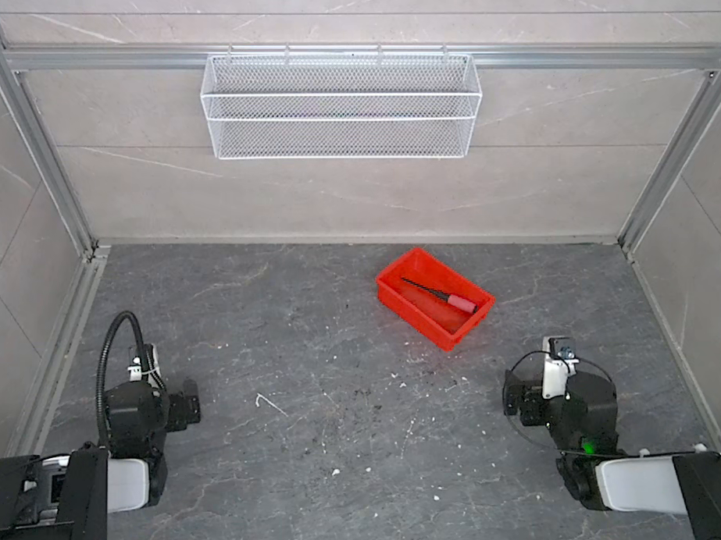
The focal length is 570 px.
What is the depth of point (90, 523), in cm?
47.2
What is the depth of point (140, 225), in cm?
124.6
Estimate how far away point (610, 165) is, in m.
1.127
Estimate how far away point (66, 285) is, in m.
1.221
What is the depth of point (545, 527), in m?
0.858
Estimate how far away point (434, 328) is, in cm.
102.7
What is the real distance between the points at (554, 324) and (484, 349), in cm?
15.7
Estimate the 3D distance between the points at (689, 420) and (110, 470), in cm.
92.5
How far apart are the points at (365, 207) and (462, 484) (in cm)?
59.0
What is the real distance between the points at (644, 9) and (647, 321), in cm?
56.0
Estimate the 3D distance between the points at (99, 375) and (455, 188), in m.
0.785
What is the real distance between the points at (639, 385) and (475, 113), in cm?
56.8
